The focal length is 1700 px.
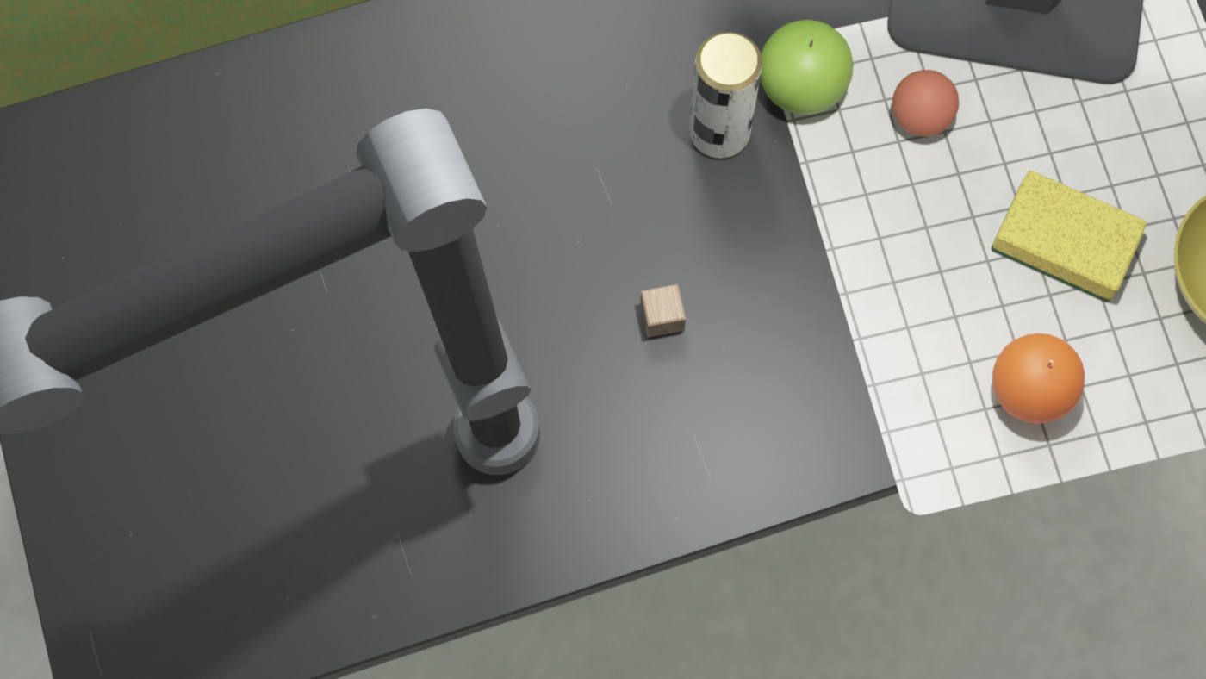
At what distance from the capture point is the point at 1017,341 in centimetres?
136.6

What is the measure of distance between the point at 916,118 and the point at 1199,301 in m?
0.280

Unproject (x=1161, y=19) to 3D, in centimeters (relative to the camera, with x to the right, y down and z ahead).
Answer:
(49.8, -28.5, 151.6)

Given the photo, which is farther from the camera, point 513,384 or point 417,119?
point 513,384

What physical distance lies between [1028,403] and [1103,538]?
903mm

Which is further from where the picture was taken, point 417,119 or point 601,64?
point 601,64

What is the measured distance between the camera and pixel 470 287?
102.3 cm

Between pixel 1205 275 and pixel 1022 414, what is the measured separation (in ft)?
0.719

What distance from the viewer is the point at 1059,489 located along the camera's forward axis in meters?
2.195

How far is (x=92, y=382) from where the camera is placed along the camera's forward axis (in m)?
1.415

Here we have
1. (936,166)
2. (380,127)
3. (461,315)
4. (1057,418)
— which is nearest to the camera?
(380,127)

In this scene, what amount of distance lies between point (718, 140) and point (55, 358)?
0.681 metres

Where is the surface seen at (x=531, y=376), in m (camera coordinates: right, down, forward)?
(-0.060, 0.030, 1.414)

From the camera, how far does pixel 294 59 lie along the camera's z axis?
1511 mm

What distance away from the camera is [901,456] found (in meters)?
1.389

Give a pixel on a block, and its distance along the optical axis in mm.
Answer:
(662,310), 1398 mm

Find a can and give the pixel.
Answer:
(724,94)

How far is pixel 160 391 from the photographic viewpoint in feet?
4.633

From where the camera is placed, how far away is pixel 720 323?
1.428 meters
